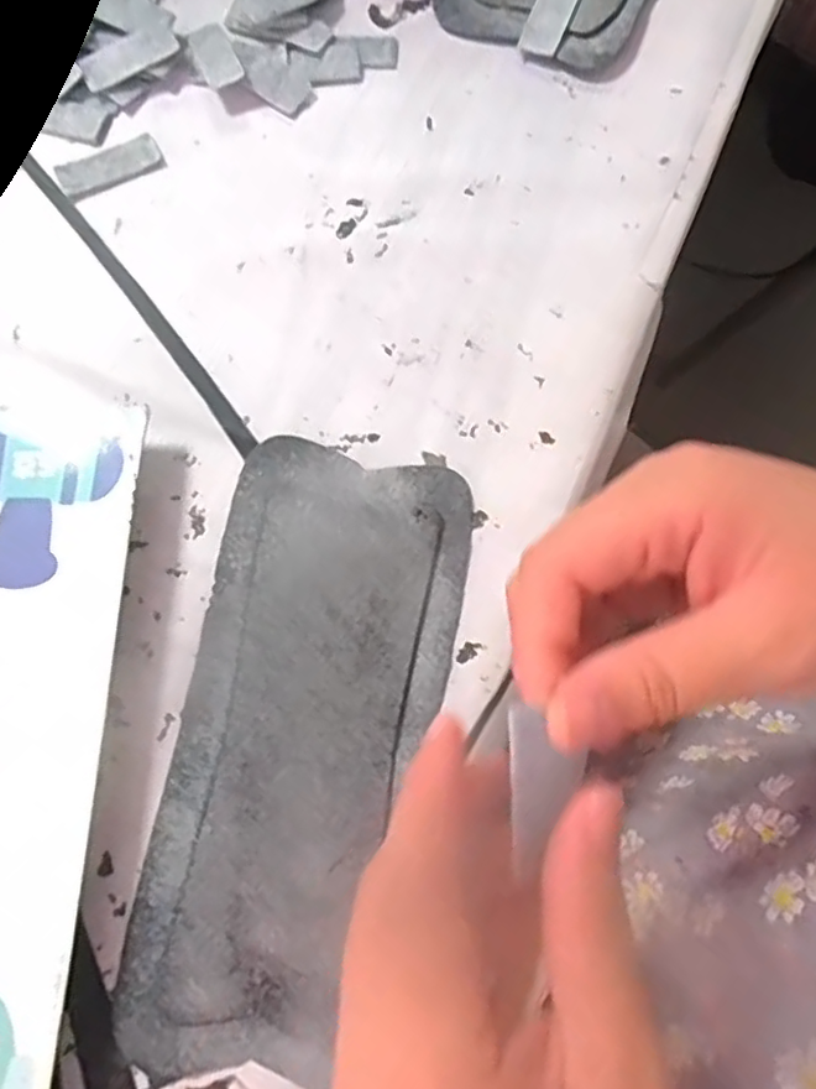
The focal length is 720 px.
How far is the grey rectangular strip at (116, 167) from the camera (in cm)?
33.8
